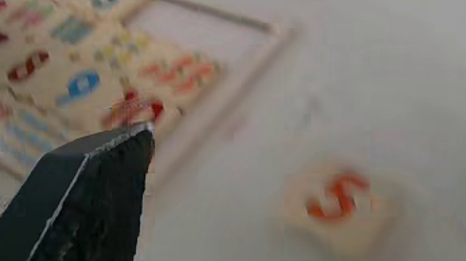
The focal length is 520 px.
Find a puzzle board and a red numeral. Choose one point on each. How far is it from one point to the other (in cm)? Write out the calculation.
Puzzle board: at (63, 54), depth ≈ 25.1 cm
Red numeral: at (24, 69), depth ≈ 24.9 cm
Difference across the image ≈ 1.9 cm
Depth difference = 25.1 − 24.9 = 0.2 cm
Straight-line distance = √(difference across the image² + depth difference²) = √(1.9² + 0.2²) = 1.9 cm
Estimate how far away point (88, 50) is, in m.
0.250
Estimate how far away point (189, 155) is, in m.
0.200
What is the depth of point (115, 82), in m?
0.230
